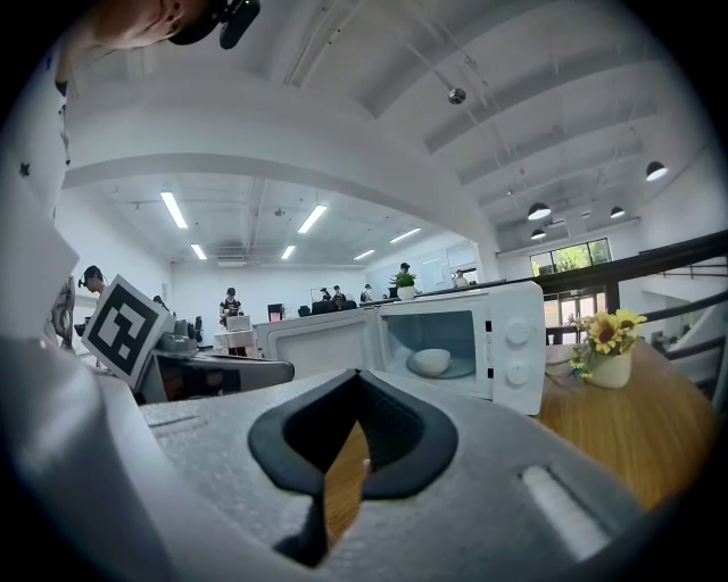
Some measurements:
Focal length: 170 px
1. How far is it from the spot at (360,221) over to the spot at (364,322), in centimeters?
428.1 cm
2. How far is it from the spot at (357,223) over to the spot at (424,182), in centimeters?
238.2 cm
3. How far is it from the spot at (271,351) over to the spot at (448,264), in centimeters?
498.9 cm
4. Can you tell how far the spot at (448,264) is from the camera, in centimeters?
452.7 cm
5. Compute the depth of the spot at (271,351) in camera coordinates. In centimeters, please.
36.2 cm
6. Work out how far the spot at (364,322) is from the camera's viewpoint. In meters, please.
0.519 m
